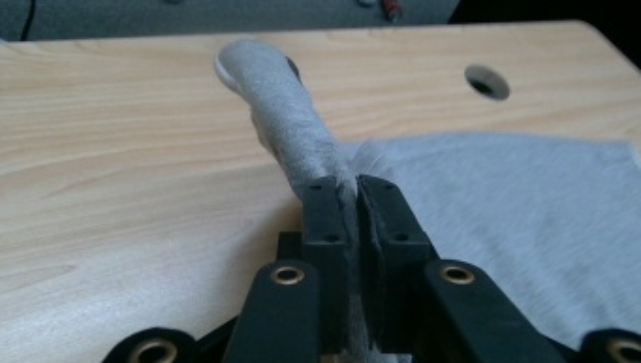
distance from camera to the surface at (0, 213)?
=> 21.4 cm
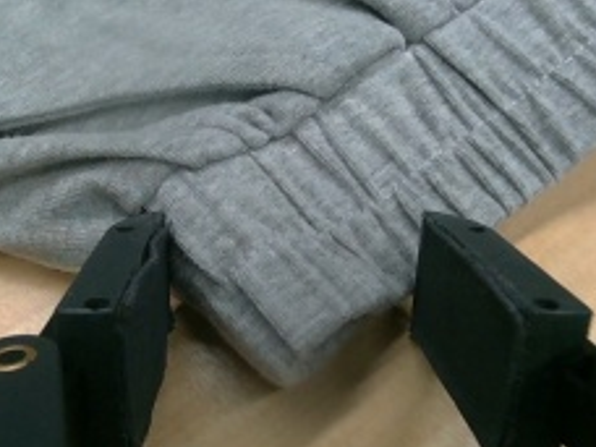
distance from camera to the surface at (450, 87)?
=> 12.7 cm
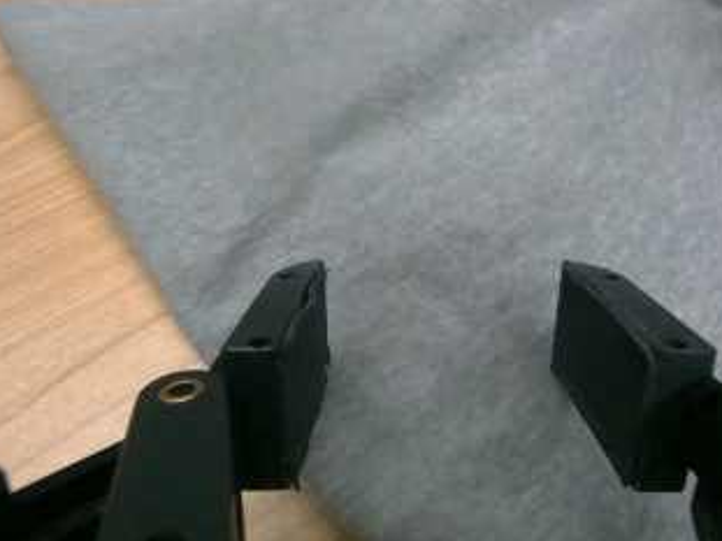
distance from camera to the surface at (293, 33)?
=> 16.2 cm
